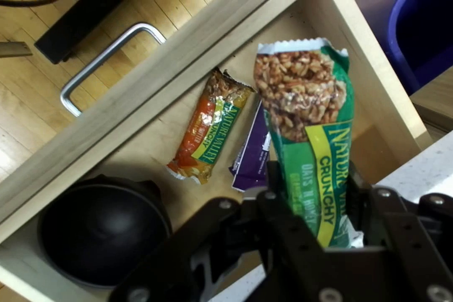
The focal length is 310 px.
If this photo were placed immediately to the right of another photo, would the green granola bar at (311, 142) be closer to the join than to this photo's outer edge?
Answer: no
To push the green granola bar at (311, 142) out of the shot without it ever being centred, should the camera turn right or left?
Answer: left
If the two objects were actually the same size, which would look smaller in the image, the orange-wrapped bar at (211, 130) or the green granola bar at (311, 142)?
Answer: the orange-wrapped bar
